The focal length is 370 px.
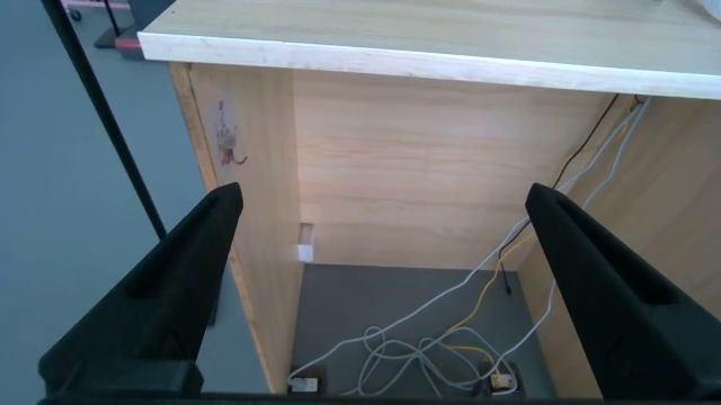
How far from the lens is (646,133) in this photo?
2.645ft

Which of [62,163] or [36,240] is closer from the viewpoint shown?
[36,240]

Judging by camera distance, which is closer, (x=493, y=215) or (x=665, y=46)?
(x=665, y=46)

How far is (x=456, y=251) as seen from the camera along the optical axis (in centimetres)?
122.2

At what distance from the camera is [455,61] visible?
244 millimetres

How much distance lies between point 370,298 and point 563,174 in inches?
25.44

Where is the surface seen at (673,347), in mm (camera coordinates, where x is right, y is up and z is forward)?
(59, -26, 74)

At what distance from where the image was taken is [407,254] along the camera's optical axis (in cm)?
123.4

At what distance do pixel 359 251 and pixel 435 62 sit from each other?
0.996 metres

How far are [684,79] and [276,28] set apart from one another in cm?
26.7

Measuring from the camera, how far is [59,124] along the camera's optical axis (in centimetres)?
157.3

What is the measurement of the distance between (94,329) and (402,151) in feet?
2.904

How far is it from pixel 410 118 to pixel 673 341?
2.710 ft

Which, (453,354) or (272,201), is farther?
(453,354)

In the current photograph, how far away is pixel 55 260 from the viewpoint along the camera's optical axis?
46.48 inches

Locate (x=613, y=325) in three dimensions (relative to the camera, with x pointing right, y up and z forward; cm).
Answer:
(5.9, -2.7, 9.0)

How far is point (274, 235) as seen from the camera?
2.255 ft

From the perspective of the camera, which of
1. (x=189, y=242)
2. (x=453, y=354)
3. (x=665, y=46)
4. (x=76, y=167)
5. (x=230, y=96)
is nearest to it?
(x=189, y=242)

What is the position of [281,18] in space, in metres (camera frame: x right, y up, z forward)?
(-0.055, 0.132, 0.262)

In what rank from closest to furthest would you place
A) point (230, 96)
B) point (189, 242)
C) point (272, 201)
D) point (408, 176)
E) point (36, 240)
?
point (189, 242)
point (230, 96)
point (272, 201)
point (408, 176)
point (36, 240)

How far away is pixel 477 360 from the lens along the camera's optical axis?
110.0 cm

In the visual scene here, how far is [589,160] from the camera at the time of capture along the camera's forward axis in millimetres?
942

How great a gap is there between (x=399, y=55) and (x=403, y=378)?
0.991 meters
